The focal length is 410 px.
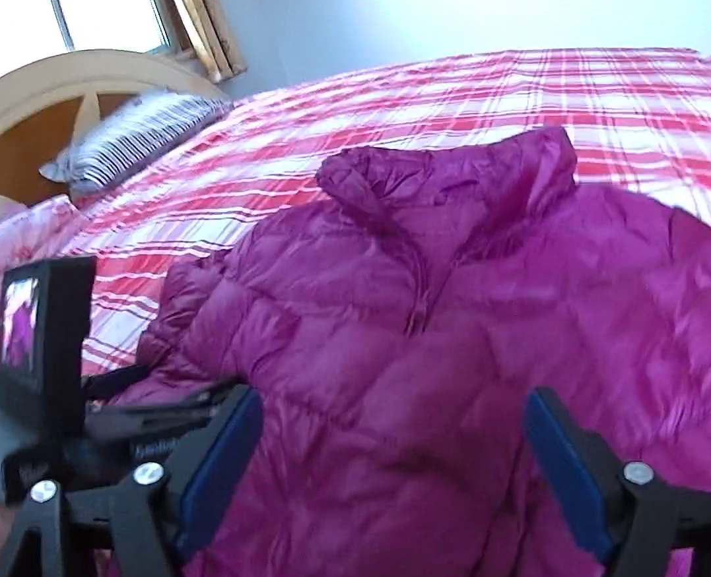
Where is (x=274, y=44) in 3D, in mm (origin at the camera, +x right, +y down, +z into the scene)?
(-503, -1434, 2049)

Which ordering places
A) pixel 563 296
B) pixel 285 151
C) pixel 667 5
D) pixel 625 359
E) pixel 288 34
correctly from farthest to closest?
pixel 288 34 > pixel 667 5 > pixel 285 151 > pixel 563 296 > pixel 625 359

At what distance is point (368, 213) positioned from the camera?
0.288 metres

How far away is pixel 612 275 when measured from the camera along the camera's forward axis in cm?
19.8

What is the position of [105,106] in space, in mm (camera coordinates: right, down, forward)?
(-940, -662, 1178)

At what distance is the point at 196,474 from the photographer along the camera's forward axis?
0.241ft

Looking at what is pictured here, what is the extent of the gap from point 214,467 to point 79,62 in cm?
160.1

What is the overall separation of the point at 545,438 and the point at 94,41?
6.382 feet

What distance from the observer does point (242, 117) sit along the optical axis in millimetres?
1156

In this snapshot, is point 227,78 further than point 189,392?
Yes

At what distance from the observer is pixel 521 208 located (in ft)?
0.784

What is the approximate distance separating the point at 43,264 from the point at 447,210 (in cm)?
25.4

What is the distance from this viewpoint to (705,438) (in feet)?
0.373

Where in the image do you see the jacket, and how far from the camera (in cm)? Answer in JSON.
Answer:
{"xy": [500, 349], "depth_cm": 18.0}

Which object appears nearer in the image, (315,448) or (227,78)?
(315,448)

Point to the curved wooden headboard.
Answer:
[4,131]

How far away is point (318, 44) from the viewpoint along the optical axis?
197.4 cm

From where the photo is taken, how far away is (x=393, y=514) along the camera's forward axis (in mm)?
140

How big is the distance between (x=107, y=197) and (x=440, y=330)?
1.043 m
